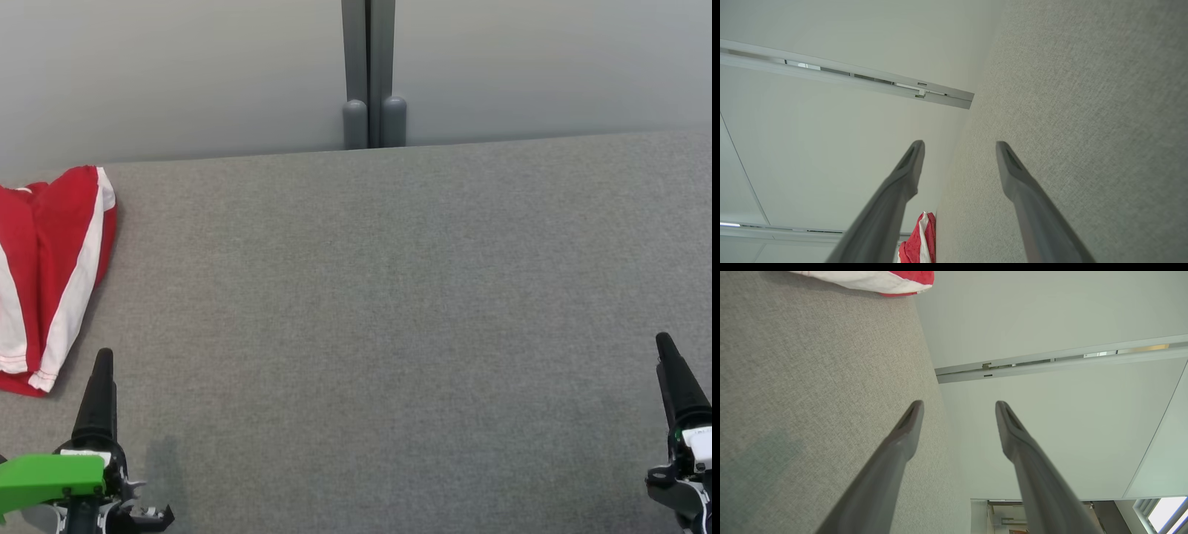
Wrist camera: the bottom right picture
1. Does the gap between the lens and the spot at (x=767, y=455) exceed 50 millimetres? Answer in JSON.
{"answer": true}
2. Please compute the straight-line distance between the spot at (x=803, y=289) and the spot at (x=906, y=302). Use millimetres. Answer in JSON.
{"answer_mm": 196}
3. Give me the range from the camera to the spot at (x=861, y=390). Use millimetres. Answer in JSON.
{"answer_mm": 185}
